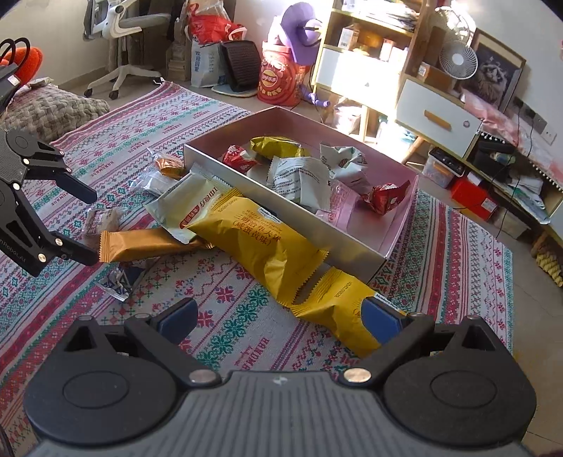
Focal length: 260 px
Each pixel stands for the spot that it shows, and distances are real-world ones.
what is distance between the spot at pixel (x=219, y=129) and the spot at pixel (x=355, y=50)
About 39 in, straight-line.
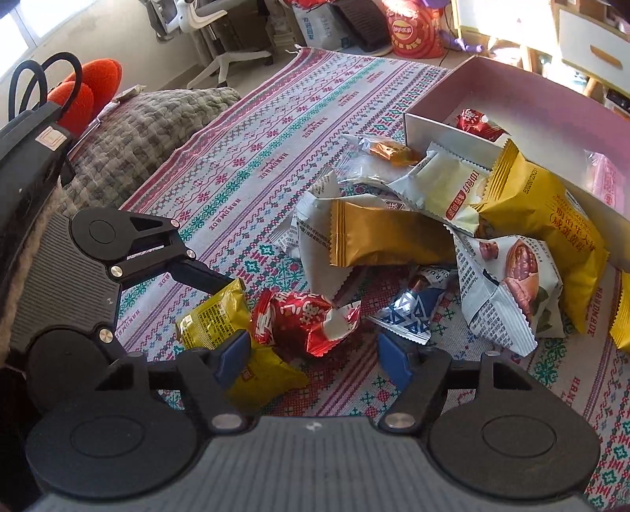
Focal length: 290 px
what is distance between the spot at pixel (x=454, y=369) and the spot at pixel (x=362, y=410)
About 3 in, straight-line.
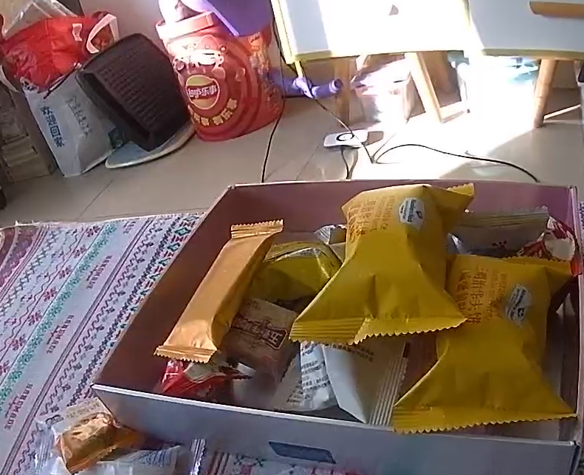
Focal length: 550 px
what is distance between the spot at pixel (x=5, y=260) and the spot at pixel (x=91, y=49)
About 44 in, straight-line.
